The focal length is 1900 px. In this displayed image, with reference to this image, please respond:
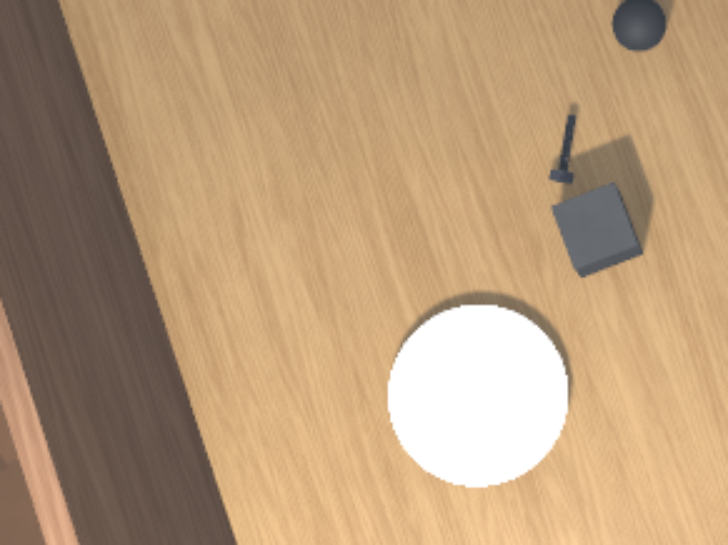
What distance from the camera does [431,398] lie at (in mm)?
1505

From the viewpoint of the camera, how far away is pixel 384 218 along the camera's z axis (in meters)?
1.536

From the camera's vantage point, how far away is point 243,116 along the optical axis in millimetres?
1573

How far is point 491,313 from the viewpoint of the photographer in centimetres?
149.1

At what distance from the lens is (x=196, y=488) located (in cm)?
148.3

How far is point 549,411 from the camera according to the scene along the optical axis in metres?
1.474

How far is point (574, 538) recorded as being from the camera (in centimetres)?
147.0

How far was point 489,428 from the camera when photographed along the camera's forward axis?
4.894 ft
